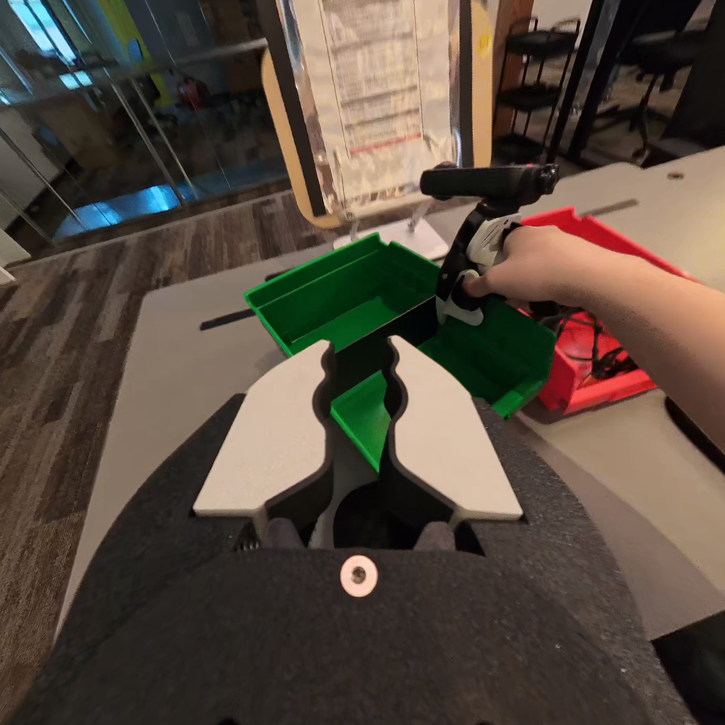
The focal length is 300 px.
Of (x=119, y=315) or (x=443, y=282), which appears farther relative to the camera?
(x=119, y=315)

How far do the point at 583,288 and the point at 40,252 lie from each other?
387.4cm

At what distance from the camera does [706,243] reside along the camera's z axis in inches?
21.96

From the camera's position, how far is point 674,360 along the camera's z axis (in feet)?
0.652

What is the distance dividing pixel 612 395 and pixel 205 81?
6061 mm

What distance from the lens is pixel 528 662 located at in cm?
4.1

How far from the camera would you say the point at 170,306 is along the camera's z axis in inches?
25.28

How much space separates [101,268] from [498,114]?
3.316 metres

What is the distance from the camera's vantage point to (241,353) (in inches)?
20.96

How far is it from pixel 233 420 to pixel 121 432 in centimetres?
51.1

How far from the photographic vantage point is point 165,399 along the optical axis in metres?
0.491

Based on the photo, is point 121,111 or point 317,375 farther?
point 121,111

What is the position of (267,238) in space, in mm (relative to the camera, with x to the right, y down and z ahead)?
(-691, -902, 2212)

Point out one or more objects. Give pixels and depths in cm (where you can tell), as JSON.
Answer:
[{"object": "grey table", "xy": [176, 353], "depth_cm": 55.4}, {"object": "white stand", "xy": [402, 240]}, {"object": "black divider", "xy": [394, 324], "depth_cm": 35.7}]

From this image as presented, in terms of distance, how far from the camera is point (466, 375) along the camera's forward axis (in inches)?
15.13

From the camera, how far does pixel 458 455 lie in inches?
2.96

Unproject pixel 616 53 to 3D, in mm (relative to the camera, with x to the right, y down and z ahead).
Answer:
(1534, -1862, 1835)

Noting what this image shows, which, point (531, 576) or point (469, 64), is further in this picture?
point (469, 64)
